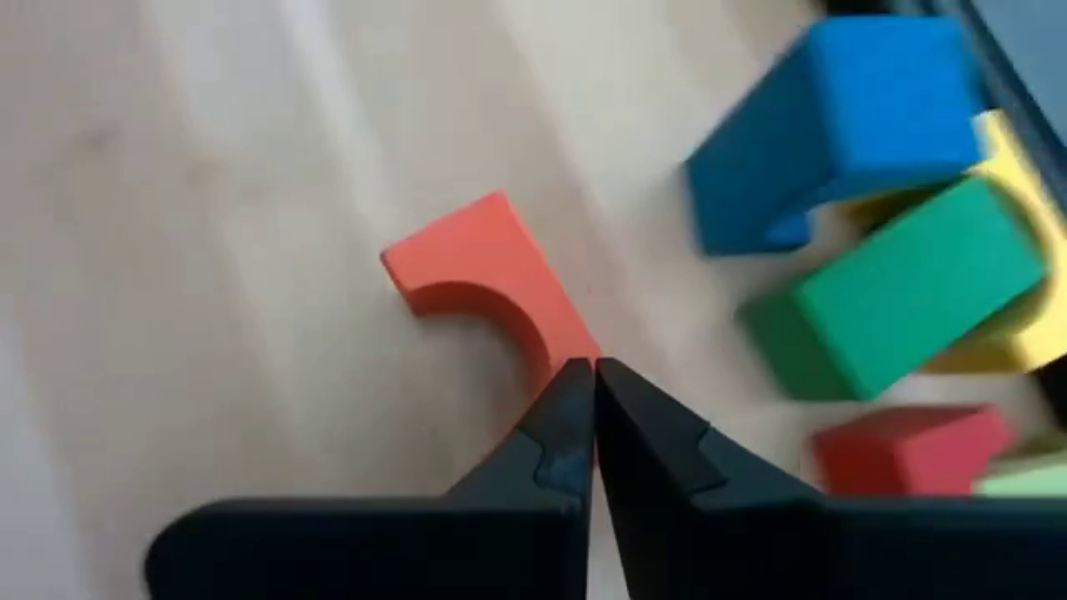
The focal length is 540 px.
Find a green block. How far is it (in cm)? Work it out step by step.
Position in the image: (846, 330)
Edges: (865, 243), (931, 358)
Span in the image = √((931 - 865)² + (358 - 243)²) = 133 px
Actual span ≈ 2.6 cm
Distance from the camera = focal length · actual span / span in the image = 540 · 2.6 / 133 = 10.6 cm
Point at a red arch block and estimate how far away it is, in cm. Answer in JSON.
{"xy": [469, 267], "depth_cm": 10.8}
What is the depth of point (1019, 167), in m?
0.121
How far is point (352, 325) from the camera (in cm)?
12.4
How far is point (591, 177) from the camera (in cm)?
13.6
